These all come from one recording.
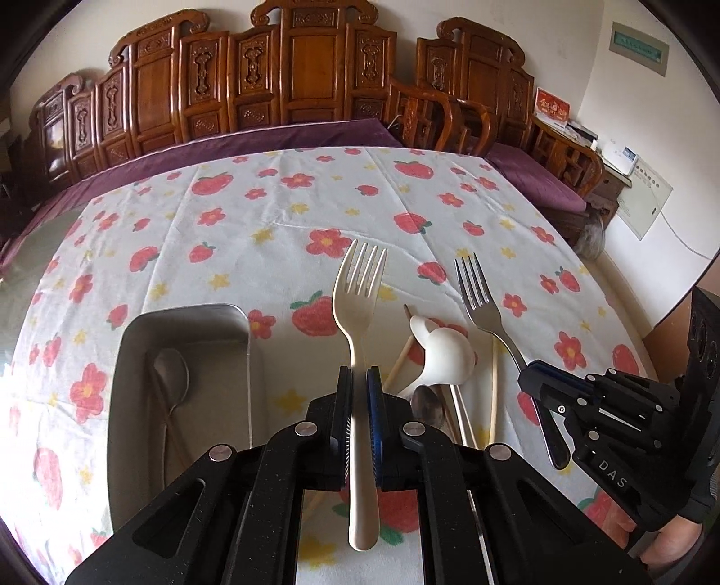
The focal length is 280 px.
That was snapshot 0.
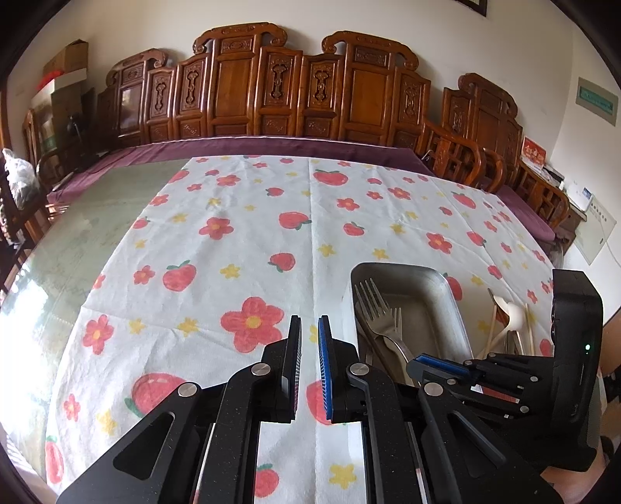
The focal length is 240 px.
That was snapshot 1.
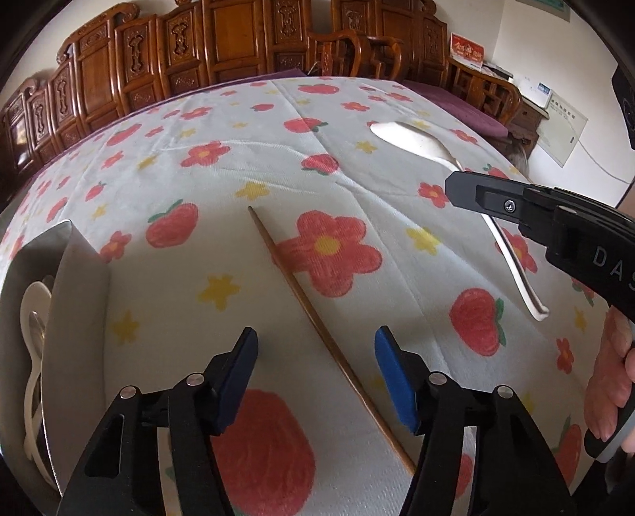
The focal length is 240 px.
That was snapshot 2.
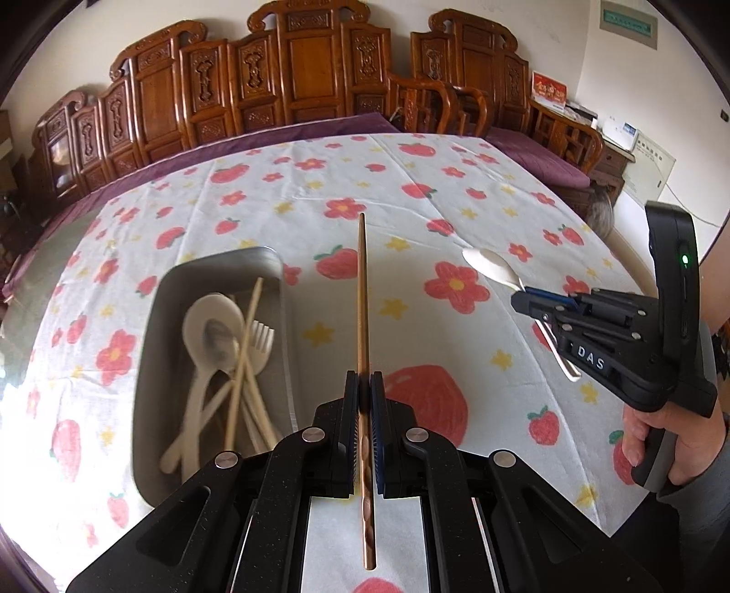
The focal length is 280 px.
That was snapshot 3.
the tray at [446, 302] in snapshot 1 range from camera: 24.1 centimeters.
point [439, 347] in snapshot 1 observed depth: 24.1 centimeters.
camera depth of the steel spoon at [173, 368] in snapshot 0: 19.7 centimeters.
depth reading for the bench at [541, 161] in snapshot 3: 79.2 centimeters.
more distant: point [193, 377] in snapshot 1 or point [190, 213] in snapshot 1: Point [190, 213] in snapshot 1.
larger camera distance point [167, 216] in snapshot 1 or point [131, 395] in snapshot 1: Point [167, 216] in snapshot 1.
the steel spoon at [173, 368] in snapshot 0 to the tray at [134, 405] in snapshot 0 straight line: 5.1 centimeters.
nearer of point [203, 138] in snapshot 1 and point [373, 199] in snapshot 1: Point [373, 199] in snapshot 1.
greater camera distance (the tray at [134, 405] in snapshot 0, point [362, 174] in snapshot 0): Point [362, 174] in snapshot 0.
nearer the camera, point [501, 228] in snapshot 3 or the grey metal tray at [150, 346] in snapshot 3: The grey metal tray at [150, 346] in snapshot 3.
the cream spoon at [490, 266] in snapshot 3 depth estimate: 21.3 centimeters.
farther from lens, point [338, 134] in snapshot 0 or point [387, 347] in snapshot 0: Point [338, 134] in snapshot 0.
